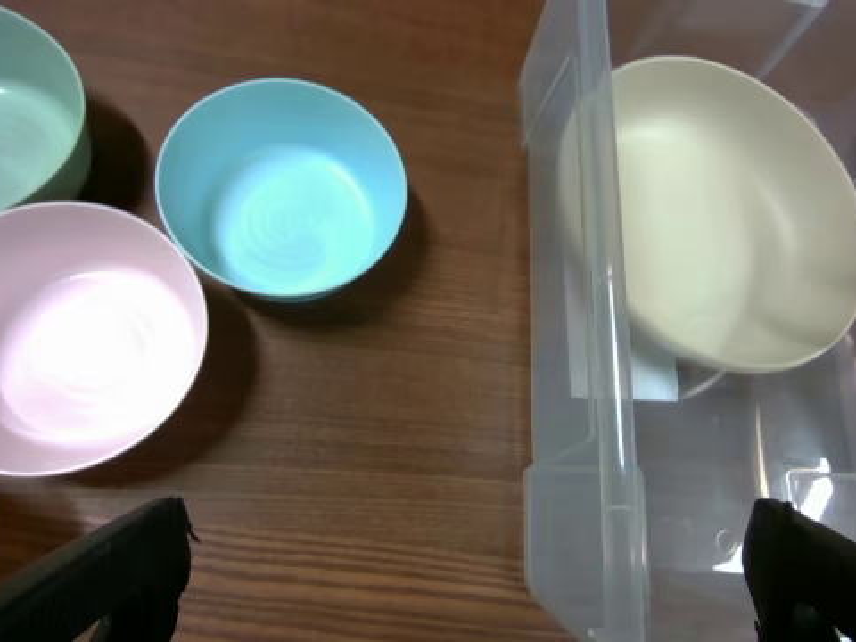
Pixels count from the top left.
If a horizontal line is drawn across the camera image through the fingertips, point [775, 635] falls below it.
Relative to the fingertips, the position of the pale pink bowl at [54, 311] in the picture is higher.
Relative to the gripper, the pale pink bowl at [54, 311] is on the left.
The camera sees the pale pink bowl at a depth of 28.1 cm.
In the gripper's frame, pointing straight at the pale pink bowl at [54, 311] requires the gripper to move down.
